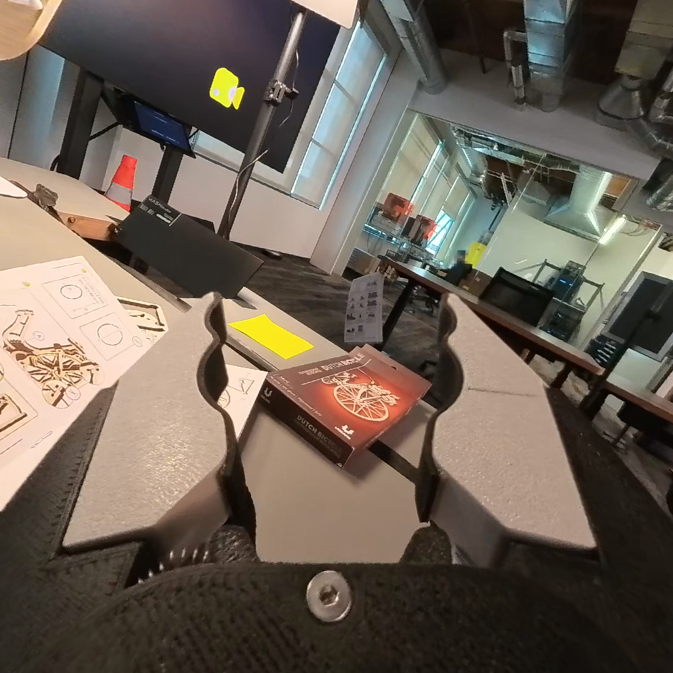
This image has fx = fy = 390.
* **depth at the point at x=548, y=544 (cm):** 6.1
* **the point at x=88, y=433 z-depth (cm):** 7.9
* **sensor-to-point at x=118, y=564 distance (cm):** 5.8
